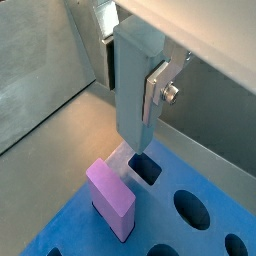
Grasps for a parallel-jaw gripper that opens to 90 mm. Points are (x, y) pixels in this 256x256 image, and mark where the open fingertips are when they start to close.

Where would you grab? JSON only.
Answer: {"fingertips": [[84, 181], [141, 232]]}

